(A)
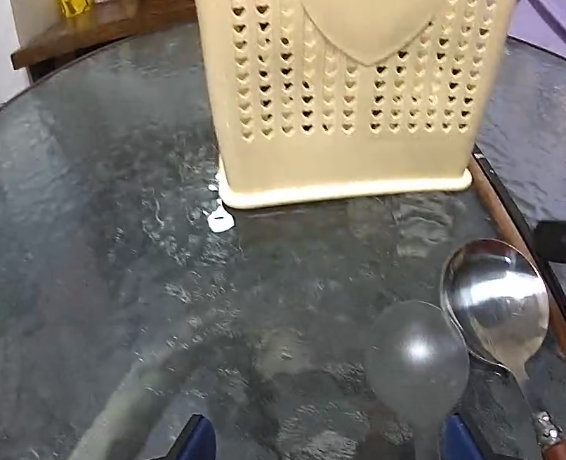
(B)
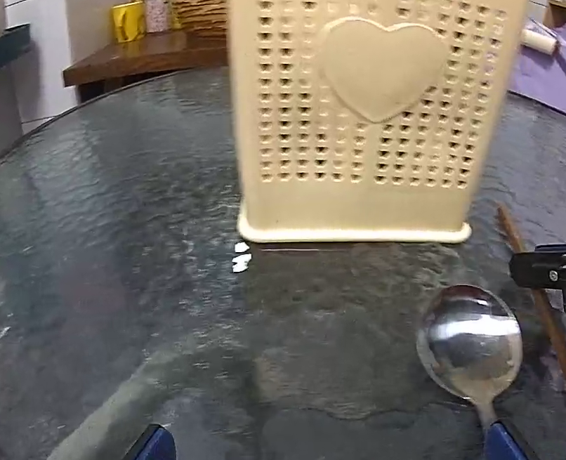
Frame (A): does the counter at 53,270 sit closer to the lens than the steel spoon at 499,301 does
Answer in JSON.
{"result": false}
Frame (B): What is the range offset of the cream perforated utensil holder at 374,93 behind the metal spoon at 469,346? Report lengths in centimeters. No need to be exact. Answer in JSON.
{"result_cm": 4}
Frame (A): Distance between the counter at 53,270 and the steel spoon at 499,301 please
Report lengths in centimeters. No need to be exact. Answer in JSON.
{"result_cm": 20}
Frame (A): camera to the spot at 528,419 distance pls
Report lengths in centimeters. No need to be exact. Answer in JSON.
{"result_cm": 12}
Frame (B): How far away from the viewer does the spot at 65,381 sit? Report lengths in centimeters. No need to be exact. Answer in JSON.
{"result_cm": 16}
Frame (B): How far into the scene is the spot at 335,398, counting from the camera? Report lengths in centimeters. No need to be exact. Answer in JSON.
{"result_cm": 15}
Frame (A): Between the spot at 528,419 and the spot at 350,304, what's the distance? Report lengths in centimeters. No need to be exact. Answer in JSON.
{"result_cm": 8}
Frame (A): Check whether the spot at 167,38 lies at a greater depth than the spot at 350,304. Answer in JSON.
{"result": true}
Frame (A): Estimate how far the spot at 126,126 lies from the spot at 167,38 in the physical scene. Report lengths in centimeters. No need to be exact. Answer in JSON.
{"result_cm": 27}
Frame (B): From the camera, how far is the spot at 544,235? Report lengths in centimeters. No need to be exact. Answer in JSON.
{"result_cm": 25}
